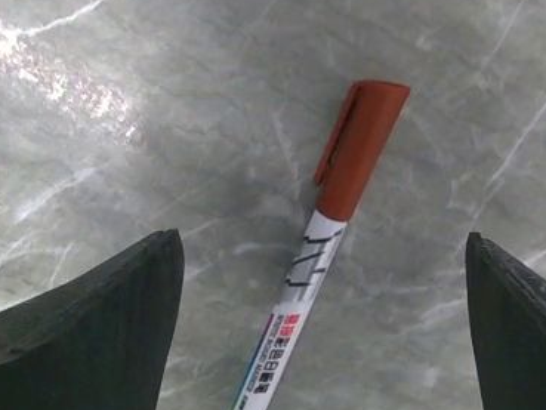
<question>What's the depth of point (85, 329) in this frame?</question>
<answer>It's roughly 9.9 centimetres from the lens.</answer>
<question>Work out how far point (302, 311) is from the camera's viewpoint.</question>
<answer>About 19.5 centimetres.</answer>
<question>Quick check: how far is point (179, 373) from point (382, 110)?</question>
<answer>Looks like 10.7 centimetres.</answer>
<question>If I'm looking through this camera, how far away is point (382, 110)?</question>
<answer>The camera is 16.8 centimetres from point (382, 110).</answer>
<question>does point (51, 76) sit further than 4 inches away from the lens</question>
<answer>Yep.</answer>
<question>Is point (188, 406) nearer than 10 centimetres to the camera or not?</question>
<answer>Nope.</answer>
